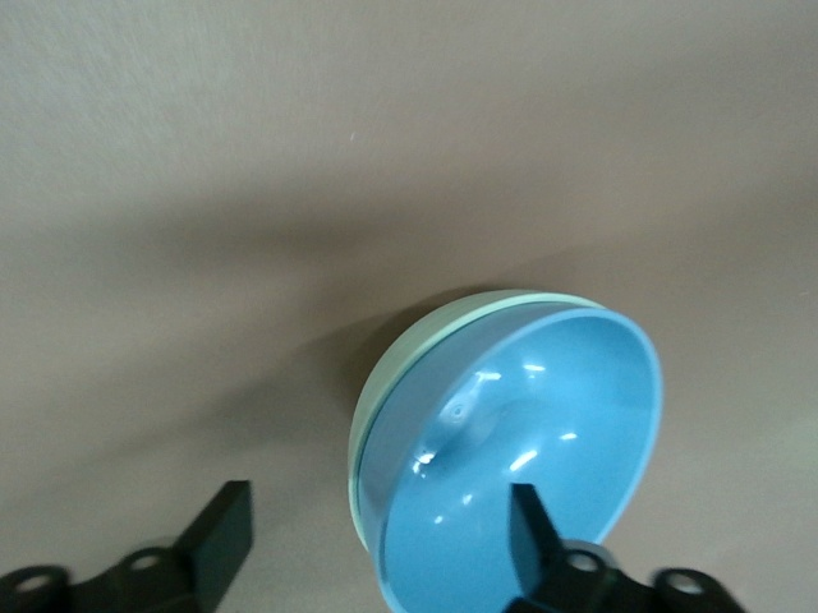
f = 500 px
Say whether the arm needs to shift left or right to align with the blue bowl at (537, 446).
Right
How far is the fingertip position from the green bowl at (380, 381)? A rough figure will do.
~5 cm
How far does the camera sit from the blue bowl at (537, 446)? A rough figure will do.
~24 cm
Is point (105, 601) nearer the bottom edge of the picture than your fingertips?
Yes
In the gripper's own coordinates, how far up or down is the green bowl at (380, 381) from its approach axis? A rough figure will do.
Up by 3 cm
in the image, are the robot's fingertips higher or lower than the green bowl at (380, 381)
Lower
